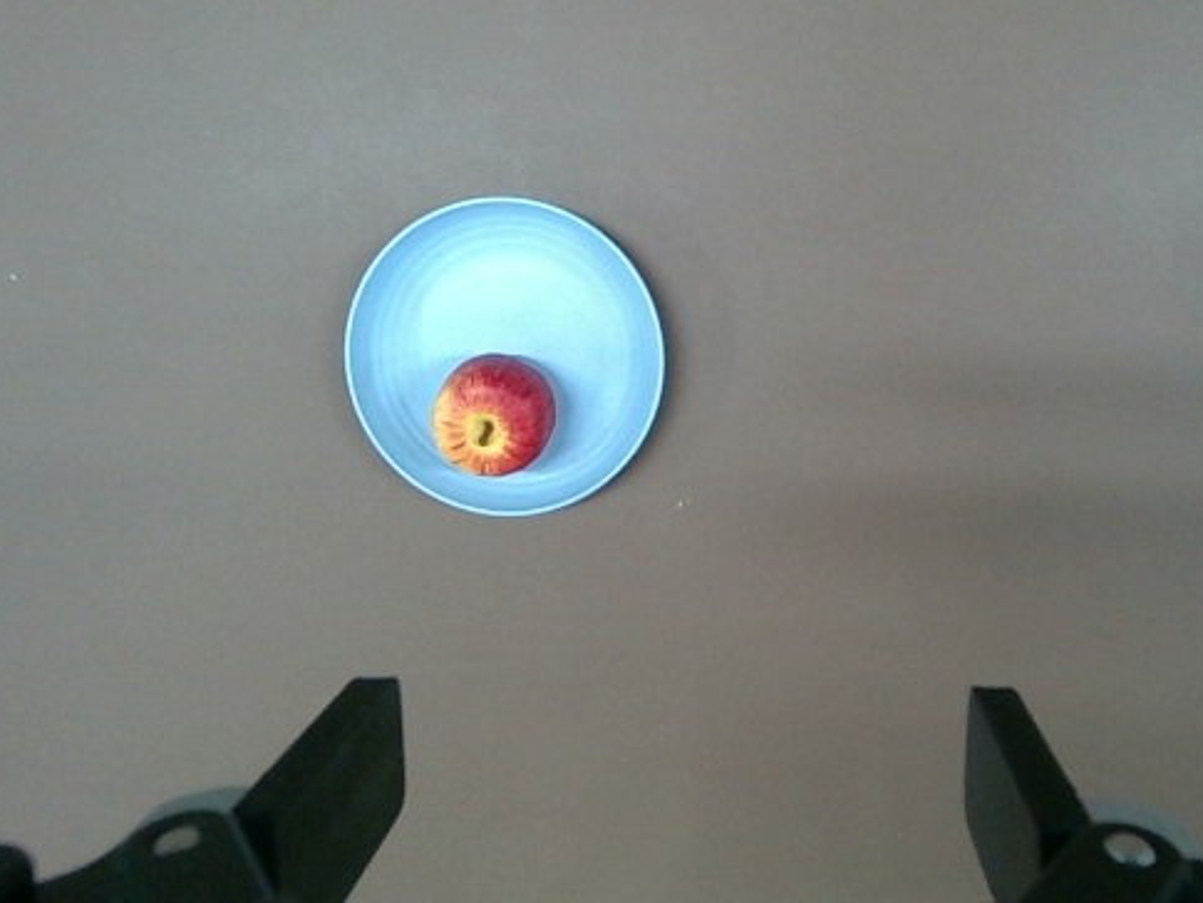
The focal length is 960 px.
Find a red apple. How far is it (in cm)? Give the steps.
Pixel: (494, 413)
Edges: (432, 416), (554, 416)
Size in pixels = 554 - 432 = 122 px
True size ≈ 7.0 cm
Distance from the camera = focal length * true size / size in pixels = 960 * 7.0 / 122 = 55.1 cm
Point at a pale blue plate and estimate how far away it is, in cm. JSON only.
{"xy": [544, 281], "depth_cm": 60.8}
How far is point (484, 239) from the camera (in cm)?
60.1
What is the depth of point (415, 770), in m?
0.657
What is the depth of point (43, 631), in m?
0.644
